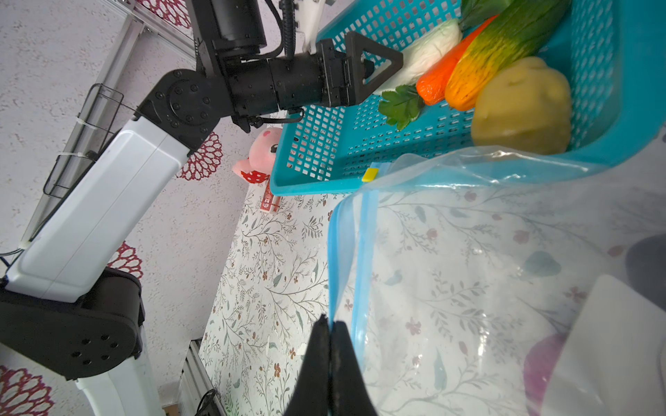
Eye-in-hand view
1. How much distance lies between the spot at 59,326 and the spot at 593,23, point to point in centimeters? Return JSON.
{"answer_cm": 48.1}
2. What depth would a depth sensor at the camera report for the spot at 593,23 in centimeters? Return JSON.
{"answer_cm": 16.1}
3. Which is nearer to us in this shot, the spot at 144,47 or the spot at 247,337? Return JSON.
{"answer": "spot at 247,337"}
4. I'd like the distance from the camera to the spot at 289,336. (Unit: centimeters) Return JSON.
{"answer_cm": 38.0}
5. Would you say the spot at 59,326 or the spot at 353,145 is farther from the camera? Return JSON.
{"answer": "spot at 353,145"}
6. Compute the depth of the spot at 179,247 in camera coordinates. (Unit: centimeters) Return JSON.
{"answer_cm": 65.0}
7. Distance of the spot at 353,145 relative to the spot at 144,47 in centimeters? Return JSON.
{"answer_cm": 61.1}
